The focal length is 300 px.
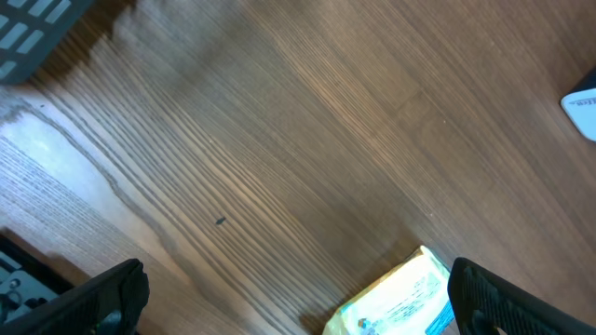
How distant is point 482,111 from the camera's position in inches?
15.38

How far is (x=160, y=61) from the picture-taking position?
325mm

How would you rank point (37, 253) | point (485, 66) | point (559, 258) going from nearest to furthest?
point (37, 253) < point (485, 66) < point (559, 258)

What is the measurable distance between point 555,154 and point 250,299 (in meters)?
0.456

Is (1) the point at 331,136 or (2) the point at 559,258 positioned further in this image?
(2) the point at 559,258

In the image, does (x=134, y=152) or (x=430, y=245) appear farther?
(x=430, y=245)

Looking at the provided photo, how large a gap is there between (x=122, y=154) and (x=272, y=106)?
0.571ft

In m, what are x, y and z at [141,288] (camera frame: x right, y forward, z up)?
(-0.050, 0.094, -0.038)

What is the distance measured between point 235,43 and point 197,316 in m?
0.327

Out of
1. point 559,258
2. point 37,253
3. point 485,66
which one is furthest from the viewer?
point 559,258

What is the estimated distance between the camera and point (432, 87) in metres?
0.376

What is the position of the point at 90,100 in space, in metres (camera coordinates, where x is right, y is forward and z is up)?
(-0.222, 0.320, 0.072)

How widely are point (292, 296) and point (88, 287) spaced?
0.340 meters

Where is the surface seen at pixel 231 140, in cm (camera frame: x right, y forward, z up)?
(-7.8, 34.7, 3.2)

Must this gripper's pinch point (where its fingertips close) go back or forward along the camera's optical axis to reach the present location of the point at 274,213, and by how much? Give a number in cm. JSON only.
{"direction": "forward", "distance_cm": 27.0}

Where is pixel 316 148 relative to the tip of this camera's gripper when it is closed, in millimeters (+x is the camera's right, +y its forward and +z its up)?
(21, 268, 57)

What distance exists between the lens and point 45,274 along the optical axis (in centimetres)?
32.3

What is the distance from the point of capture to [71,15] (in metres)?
0.286

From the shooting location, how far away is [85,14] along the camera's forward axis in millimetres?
308

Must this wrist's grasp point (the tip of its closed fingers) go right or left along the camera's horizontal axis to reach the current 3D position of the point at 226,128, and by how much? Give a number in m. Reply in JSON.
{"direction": "left", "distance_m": 0.081}

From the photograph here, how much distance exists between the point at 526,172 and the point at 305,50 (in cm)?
34.3

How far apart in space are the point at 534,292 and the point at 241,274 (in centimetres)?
42.5

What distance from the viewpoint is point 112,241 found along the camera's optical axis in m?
0.342

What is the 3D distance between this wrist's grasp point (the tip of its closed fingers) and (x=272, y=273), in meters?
0.297

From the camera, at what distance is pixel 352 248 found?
386 mm

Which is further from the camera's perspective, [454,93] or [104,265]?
[454,93]

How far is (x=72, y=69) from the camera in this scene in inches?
12.32
